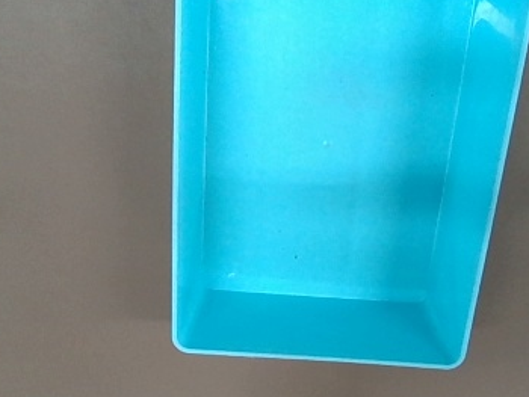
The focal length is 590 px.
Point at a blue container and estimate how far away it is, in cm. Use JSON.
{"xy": [349, 68], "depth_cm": 50.2}
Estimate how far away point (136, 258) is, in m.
0.564
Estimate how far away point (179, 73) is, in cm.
40.6
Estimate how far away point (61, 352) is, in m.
0.600
